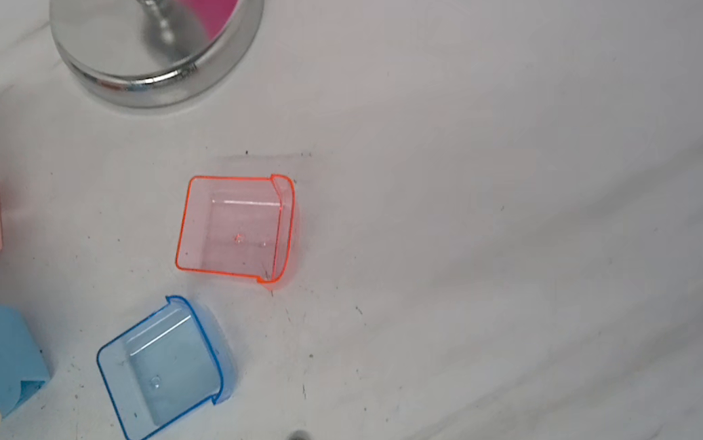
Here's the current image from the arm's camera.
I want to know how far the surface at x=694, y=133 is from the surface at x=415, y=20. Report lengths in millimetres. A rough figure will do. Answer in a sentence.
The segment joining the surface at x=694, y=133 and the surface at x=415, y=20 has a length of 169mm.

I want to know how far the surface at x=491, y=432 is from the surface at x=134, y=86. Report lengths in millimetres. A rough figure will do. Answer in a sentence.
The segment joining the surface at x=491, y=432 and the surface at x=134, y=86 has a length of 274mm.

I want to know how far the surface at x=578, y=266 is from the surface at x=599, y=343. Report lengths in millimetres. A rough figure will do. Answer in a sentence.
The segment joining the surface at x=578, y=266 and the surface at x=599, y=343 has a length of 38mm.

How far does the surface at x=134, y=86 lie from the point of view of this shot in millimetres? A rough figure will do. Answer in a sentence.
The surface at x=134, y=86 sits 272mm from the camera.

I need to know which of the surface at x=415, y=20 and the surface at x=578, y=266 is farther from the camera. Answer in a sentence.
Between the surface at x=415, y=20 and the surface at x=578, y=266, the more distant from the lens is the surface at x=415, y=20.

